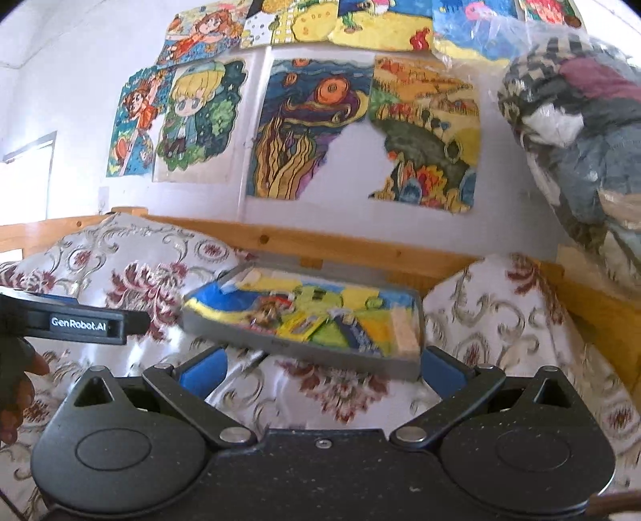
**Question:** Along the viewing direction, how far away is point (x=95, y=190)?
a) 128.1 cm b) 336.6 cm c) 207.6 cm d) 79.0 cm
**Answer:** d) 79.0 cm

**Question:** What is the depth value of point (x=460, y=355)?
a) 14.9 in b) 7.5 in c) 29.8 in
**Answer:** a) 14.9 in

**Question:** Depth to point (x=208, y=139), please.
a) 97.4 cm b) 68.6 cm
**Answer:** b) 68.6 cm

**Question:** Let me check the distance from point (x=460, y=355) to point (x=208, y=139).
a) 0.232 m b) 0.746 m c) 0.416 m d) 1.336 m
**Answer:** b) 0.746 m

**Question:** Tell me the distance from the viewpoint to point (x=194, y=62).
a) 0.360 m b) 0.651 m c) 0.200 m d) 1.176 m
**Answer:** b) 0.651 m

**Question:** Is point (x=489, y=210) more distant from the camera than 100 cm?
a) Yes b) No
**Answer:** b) No

